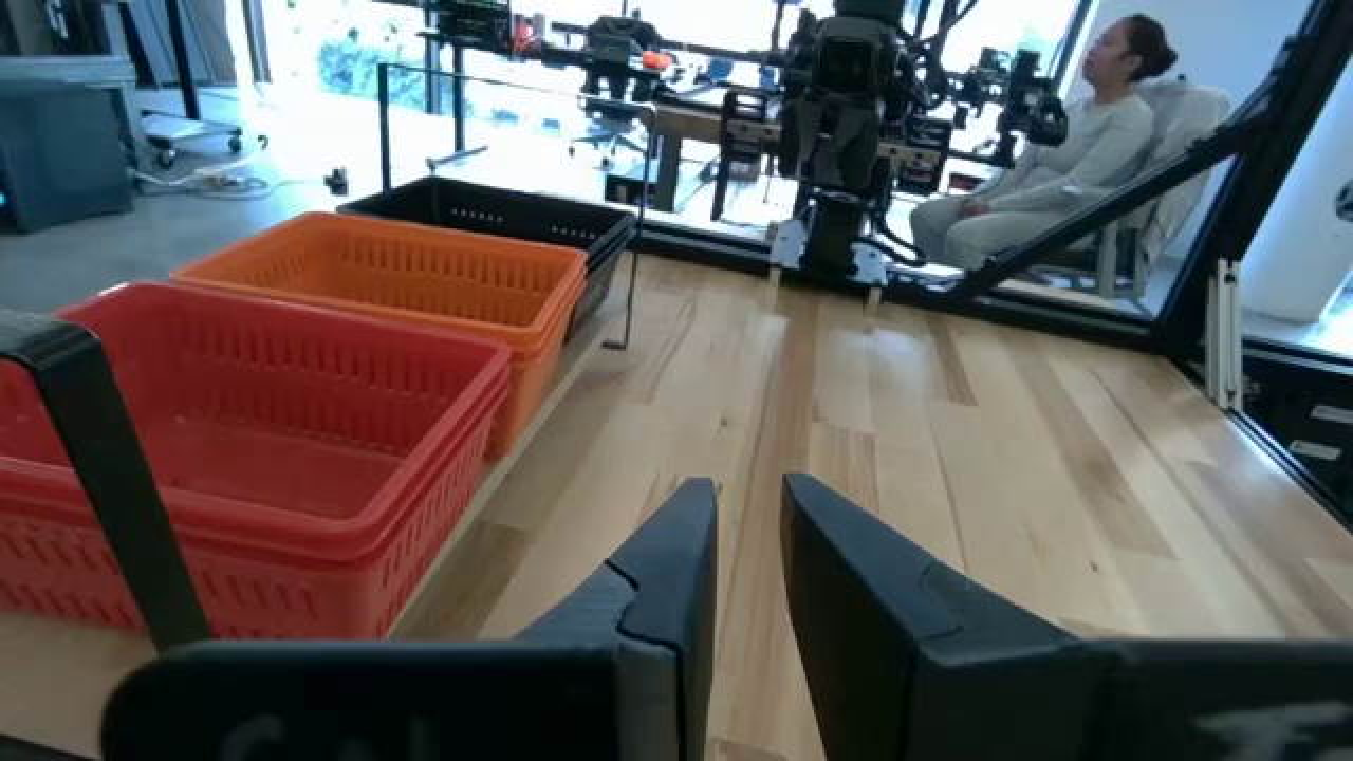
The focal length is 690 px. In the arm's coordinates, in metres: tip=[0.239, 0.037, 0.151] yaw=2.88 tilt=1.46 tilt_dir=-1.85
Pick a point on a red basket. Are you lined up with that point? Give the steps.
Red basket: at (311, 411)
Going straight down, the gripper lands: below the picture
Offset right in the picture ≈ -0.155 m
Offset up in the picture ≈ 0.164 m
Picture right, in the arm's axes = (cos(yaw), sin(yaw)) = (cos(2.88), sin(2.88)) = (-0.966, 0.259)
Picture up, in the arm's axes = (-sin(yaw), cos(yaw)) = (-0.259, -0.966)
Move = offset right × picture right + offset up × picture up = -0.155 × (-0.966, 0.259) + 0.164 × (-0.259, -0.966) = (0.107, -0.199) m
Target = tip + move = (0.239, 0.037) + (0.107, -0.199) = (0.346, -0.162) m
Length of the move = √(0.107² + (-0.199)²) = 0.226 m
Lined up (within 0.02 m)? 0.226 ≥ 0.02, so no
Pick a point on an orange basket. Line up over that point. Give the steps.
Orange basket: at (491, 286)
Going straight down, the gripper lands: below the picture
Offset right in the picture ≈ -0.104 m
Offset up in the picture ≈ 0.266 m
Picture right, in the arm's axes = (cos(yaw), sin(yaw)) = (cos(2.88), sin(2.88)) = (-0.966, 0.259)
Picture up, in the arm's axes = (-sin(yaw), cos(yaw)) = (-0.259, -0.966)
Move = offset right × picture right + offset up × picture up = -0.104 × (-0.966, 0.259) + 0.266 × (-0.259, -0.966) = (0.032, -0.284) m
Target = tip + move = (0.239, 0.037) + (0.032, -0.284) = (0.271, -0.247) m
Length of the move = √(0.032² + (-0.284)²) = 0.286 m
Lined up to begin with (within 0.02 m)? 0.286 ≥ 0.02, so no
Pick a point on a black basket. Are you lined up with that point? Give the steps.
Black basket: at (438, 201)
Going straight down, the gripper lands: below the picture
Offset right in the picture ≈ -0.174 m
Offset up in the picture ≈ 0.395 m
Picture right, in the arm's axes = (cos(yaw), sin(yaw)) = (cos(2.88), sin(2.88)) = (-0.966, 0.259)
Picture up, in the arm's axes = (-sin(yaw), cos(yaw)) = (-0.259, -0.966)
Move = offset right × picture right + offset up × picture up = -0.174 × (-0.966, 0.259) + 0.395 × (-0.259, -0.966) = (0.066, -0.427) m
Target = tip + move = (0.239, 0.037) + (0.066, -0.427) = (0.305, -0.390) m
Length of the move = √(0.066² + (-0.427)²) = 0.432 m
Lined up (within 0.02 m)? 0.432 ≥ 0.02, so no
